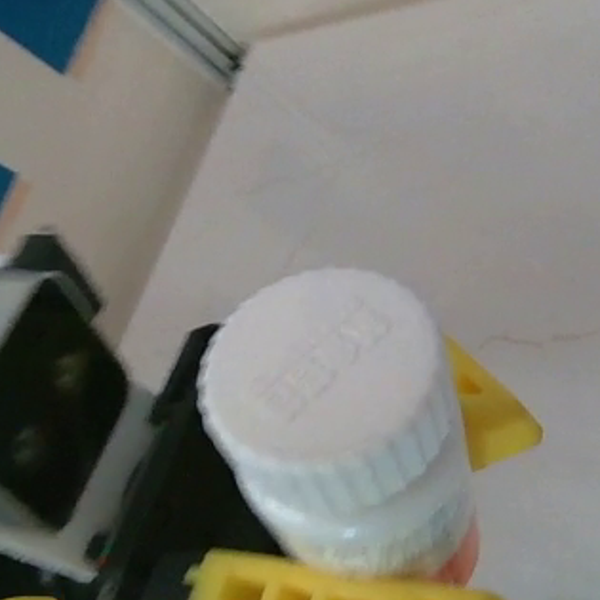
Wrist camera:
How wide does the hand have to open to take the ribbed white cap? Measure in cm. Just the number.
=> 3.9
